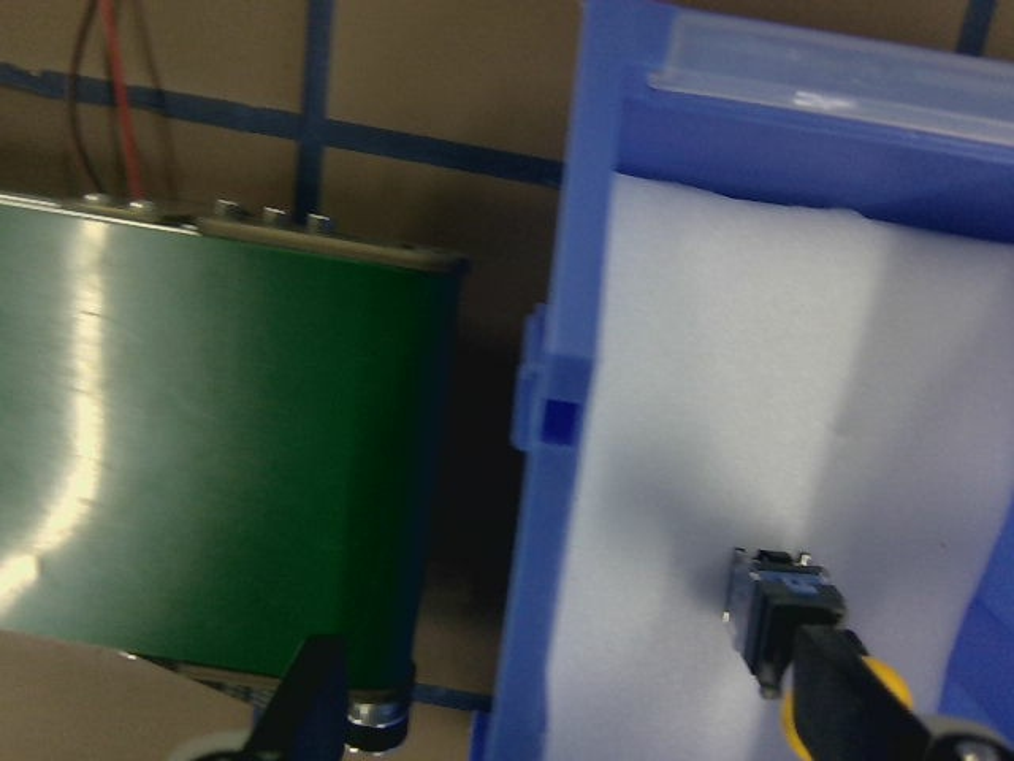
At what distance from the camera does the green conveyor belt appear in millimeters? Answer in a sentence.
The green conveyor belt is at a depth of 240 mm.
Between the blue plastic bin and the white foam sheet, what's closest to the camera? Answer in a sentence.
Out of the blue plastic bin and the white foam sheet, closest to the camera is the blue plastic bin.
